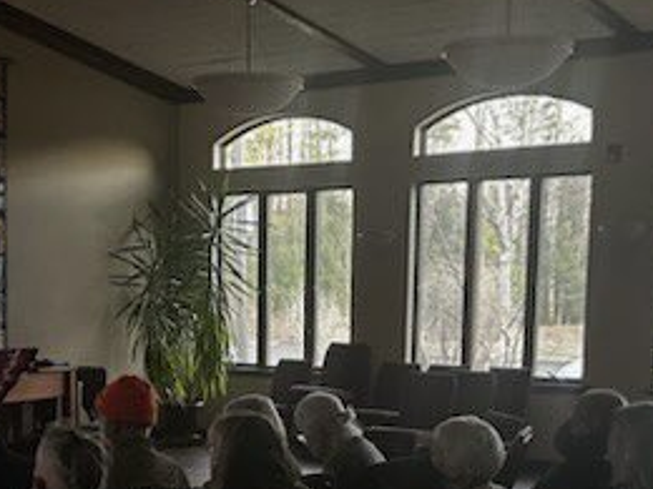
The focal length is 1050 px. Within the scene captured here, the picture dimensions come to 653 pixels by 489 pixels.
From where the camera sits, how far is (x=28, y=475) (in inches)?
131

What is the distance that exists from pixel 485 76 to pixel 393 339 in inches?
150

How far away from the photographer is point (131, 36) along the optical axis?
9242mm

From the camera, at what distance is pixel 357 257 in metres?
9.76

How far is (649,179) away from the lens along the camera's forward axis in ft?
27.3

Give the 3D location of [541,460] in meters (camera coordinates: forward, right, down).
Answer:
(8.72, 1.68, 1.72)

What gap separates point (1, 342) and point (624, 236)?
17.1 ft

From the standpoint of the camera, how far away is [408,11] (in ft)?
26.7

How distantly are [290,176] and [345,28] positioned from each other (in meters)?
1.95

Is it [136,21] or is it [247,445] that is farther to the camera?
[136,21]

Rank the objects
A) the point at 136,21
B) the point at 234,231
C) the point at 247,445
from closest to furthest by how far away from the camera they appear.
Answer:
the point at 247,445
the point at 136,21
the point at 234,231

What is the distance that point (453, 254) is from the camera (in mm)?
9438

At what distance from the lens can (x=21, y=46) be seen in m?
9.15

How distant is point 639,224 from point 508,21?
1973mm

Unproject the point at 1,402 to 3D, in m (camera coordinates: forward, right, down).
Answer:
(8.16, -2.60, 1.26)

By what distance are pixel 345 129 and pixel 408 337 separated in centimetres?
204

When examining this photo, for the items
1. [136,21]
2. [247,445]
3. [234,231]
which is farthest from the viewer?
[234,231]

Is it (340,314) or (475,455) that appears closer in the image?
(475,455)

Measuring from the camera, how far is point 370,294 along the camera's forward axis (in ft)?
31.8

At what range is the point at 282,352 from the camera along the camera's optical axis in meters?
10.4

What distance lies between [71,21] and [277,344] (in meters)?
3.73

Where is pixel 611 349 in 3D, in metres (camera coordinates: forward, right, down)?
(8.44, 2.16, 0.80)

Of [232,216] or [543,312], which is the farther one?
[232,216]
